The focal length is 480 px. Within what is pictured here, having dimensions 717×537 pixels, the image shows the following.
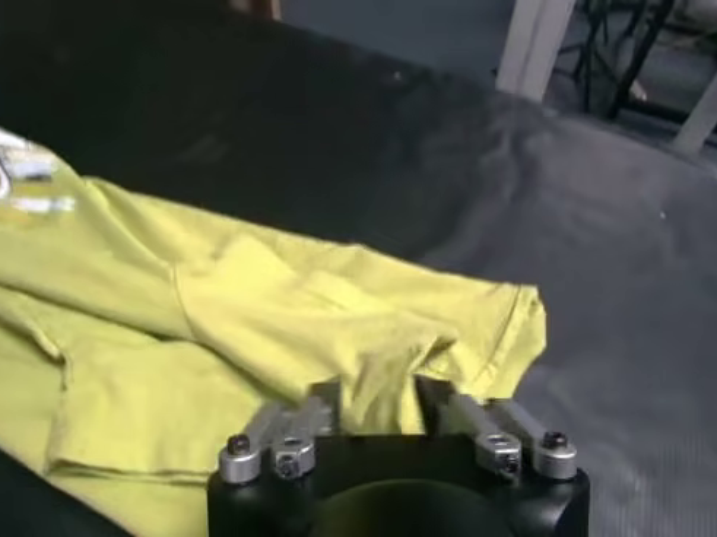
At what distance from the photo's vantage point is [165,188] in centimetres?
45.8

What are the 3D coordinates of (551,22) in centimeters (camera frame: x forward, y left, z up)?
(99.0, -39.6, 50.5)

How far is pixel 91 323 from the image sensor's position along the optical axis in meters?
0.318

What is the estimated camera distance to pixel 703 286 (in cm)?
36.2

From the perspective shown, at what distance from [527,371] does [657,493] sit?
0.094 metres

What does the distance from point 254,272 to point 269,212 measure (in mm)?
100

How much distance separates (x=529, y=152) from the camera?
1.635ft

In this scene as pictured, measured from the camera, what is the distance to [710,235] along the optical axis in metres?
0.404

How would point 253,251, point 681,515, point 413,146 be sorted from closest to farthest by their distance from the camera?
point 681,515
point 253,251
point 413,146

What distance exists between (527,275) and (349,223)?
152mm

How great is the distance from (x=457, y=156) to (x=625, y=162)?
169 mm

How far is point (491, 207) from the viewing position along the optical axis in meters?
0.432

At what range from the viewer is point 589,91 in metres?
2.183

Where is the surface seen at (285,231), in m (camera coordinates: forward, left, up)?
(0.408, 0.062, 0.031)

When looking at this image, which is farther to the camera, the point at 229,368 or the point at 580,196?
the point at 580,196

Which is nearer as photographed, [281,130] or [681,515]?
[681,515]

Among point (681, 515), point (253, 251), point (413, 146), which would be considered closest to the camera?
point (681, 515)

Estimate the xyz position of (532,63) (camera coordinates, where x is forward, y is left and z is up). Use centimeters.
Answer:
(104.9, -37.8, 44.6)

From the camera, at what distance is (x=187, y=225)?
38.9 cm

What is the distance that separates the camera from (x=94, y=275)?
331 millimetres

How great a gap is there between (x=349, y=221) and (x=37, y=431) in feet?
0.877

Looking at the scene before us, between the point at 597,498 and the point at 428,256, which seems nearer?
the point at 597,498

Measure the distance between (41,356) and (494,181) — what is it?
15.41 inches
